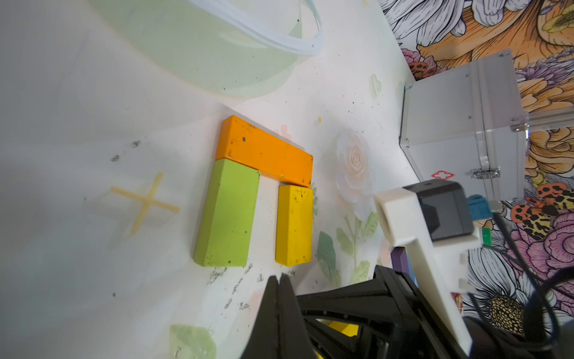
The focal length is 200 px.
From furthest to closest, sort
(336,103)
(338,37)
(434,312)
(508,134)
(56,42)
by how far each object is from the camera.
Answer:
(508,134), (338,37), (336,103), (434,312), (56,42)

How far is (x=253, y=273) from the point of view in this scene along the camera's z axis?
0.149 metres

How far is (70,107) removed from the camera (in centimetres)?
9.1

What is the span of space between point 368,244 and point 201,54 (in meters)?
0.280

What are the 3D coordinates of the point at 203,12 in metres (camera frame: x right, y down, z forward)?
(-0.053, -0.104, 0.139)

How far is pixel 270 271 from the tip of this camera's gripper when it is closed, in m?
0.069

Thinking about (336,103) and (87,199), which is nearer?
(87,199)

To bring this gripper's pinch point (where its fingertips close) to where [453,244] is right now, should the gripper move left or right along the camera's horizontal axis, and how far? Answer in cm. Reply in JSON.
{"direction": "right", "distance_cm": 10.6}

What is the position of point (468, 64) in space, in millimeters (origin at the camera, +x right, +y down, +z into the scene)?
(352, -191, 376)

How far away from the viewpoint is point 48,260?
0.083 meters

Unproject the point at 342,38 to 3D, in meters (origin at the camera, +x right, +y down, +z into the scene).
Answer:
(0.085, -0.174, 0.275)

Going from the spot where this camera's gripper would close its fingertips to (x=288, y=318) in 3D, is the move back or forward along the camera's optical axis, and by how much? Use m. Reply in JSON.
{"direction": "back", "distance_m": 0.027}

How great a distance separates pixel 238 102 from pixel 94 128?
0.085 meters

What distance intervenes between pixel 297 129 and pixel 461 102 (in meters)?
0.349

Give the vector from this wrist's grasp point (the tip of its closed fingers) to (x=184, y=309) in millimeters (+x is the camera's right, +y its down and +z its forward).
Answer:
(-56, 23, 21)

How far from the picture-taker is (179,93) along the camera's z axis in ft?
0.407

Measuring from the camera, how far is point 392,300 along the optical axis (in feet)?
0.470

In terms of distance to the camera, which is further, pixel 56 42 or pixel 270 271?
pixel 270 271

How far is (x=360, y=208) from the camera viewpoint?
269 mm

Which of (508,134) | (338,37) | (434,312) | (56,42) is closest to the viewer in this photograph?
(56,42)

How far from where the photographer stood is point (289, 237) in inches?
6.19

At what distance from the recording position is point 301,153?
174mm

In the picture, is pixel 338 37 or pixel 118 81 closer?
pixel 118 81

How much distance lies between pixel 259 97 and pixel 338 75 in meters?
0.143

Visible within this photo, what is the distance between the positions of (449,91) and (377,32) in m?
0.171

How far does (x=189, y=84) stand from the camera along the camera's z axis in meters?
0.129

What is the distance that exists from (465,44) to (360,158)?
0.406m
